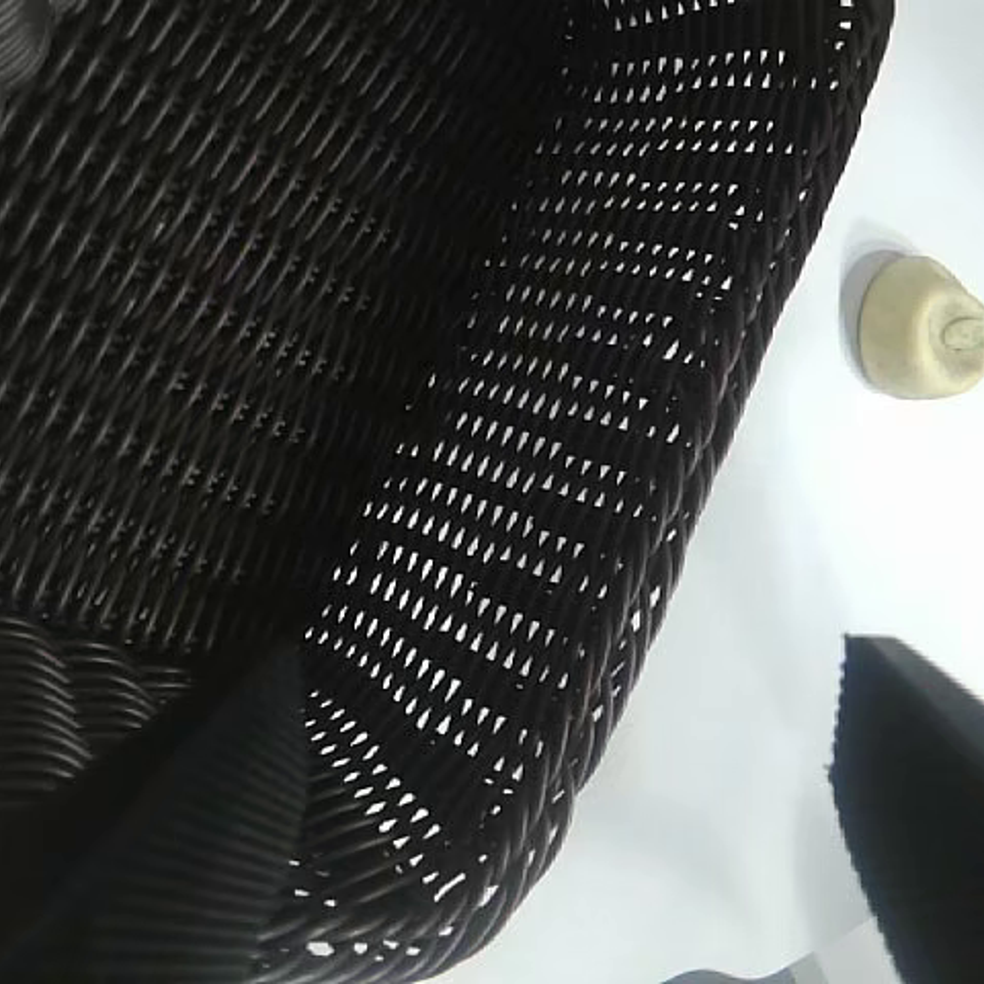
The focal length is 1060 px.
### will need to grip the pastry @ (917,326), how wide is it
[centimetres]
5.8 cm

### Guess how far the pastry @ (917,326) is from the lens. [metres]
0.422 m

